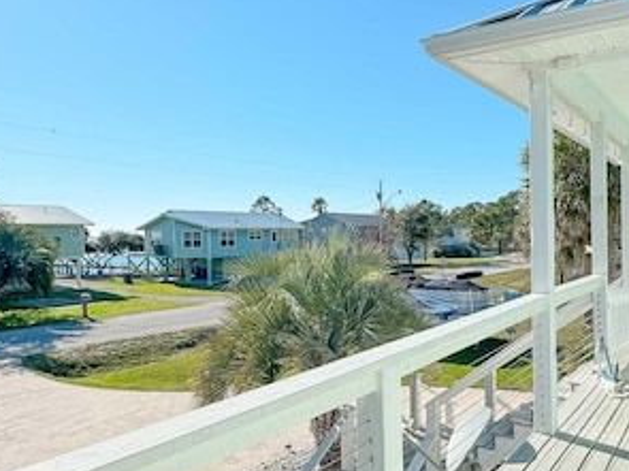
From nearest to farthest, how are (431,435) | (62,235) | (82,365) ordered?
(431,435) → (82,365) → (62,235)

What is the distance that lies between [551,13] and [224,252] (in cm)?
3543

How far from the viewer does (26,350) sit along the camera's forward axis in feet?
54.8

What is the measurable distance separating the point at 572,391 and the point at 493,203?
177 feet

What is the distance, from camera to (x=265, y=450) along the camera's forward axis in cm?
909

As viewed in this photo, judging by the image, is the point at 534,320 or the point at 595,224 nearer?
the point at 534,320

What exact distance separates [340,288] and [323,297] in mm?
238

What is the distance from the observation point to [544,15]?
3.35 metres

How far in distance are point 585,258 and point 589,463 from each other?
562 inches

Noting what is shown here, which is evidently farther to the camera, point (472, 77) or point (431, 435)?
point (431, 435)

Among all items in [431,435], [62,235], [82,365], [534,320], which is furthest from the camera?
[62,235]

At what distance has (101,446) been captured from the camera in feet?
4.12

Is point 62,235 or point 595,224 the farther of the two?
point 62,235

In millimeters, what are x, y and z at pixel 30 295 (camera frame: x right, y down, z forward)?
(-12475, 2794, 27388)

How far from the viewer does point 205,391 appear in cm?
715

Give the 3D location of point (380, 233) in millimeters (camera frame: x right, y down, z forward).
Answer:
(4727, -61, 38507)

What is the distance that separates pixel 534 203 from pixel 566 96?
1.67m

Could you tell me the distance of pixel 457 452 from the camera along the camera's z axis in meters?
5.40

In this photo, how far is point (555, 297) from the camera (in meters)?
4.14

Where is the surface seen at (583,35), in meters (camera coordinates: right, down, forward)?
(1.64, -1.20, 3.37)

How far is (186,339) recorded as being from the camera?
17723 millimetres

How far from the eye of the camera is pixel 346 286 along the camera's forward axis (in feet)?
23.0

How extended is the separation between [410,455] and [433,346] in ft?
13.2
